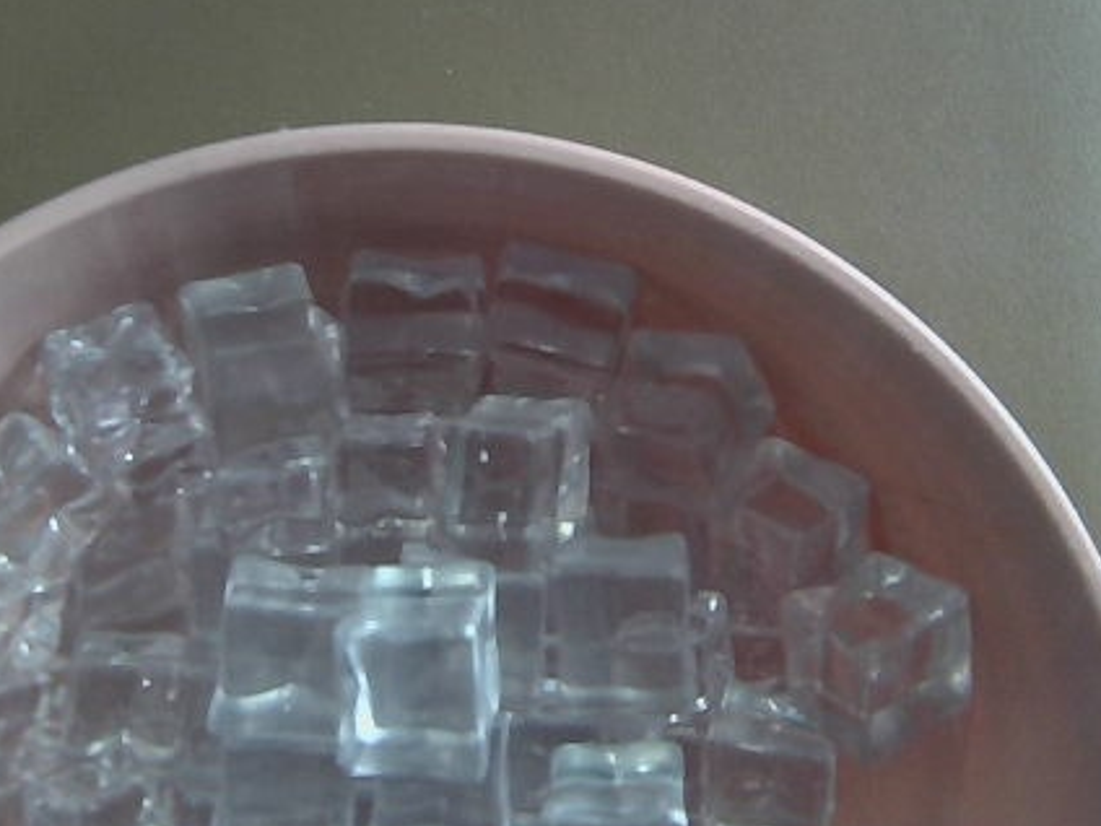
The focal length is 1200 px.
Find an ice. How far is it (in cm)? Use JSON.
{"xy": [876, 640], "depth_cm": 19.5}
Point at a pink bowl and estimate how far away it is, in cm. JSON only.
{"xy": [1042, 783], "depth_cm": 17.6}
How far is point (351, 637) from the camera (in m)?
0.19
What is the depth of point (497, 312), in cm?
20.3
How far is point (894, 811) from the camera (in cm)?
20.3
